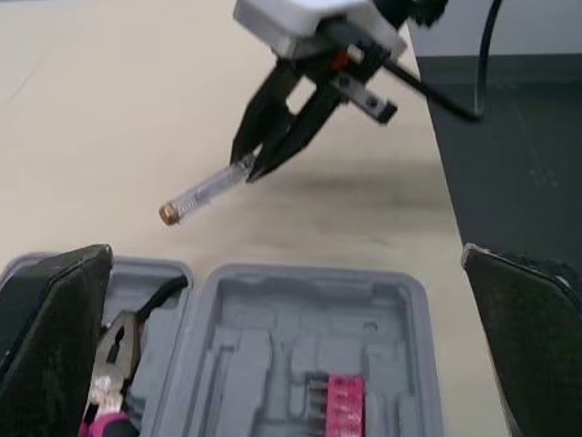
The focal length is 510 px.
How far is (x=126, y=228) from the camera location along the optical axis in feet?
1.111

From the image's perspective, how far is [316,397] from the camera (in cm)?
24.3

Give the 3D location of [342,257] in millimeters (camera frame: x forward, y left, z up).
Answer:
(319, -32, -24)

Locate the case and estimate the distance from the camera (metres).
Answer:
(401, 300), 0.282 metres

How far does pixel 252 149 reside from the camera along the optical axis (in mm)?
306

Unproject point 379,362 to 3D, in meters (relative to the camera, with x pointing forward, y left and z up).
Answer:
(0.260, -0.044, -0.072)

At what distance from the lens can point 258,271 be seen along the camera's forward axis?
0.950 feet

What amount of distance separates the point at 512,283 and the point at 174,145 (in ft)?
1.138

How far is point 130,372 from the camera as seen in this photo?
25.2cm

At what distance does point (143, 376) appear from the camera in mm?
250

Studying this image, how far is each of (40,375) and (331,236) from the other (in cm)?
27.4

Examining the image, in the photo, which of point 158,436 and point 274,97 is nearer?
point 158,436

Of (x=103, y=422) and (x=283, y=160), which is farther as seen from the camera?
(x=283, y=160)

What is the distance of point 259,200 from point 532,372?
28.2cm

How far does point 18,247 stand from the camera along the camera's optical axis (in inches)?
13.08

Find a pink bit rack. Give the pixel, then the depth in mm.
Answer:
[337,425], 231 mm

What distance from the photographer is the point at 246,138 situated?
299 millimetres

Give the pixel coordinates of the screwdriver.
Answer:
(204, 189)

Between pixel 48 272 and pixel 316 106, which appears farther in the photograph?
pixel 316 106
